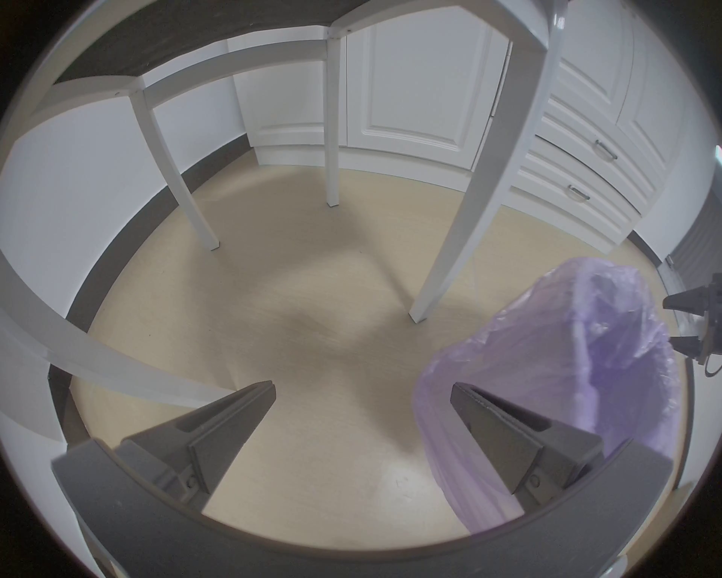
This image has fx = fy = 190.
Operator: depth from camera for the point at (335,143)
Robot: 353mm
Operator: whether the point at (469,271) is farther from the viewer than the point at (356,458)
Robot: Yes
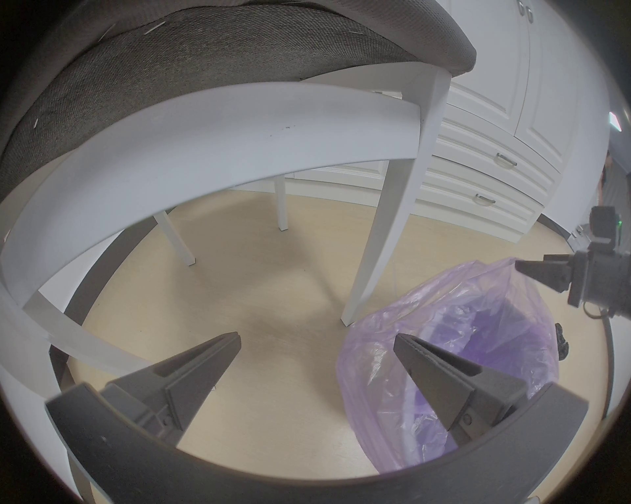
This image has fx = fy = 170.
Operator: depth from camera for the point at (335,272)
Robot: 462mm
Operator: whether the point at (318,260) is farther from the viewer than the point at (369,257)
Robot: Yes
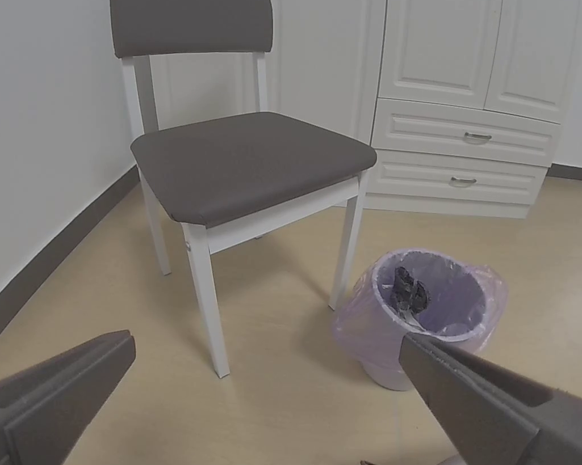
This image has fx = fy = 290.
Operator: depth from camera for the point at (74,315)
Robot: 667mm
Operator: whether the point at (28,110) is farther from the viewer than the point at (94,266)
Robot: No
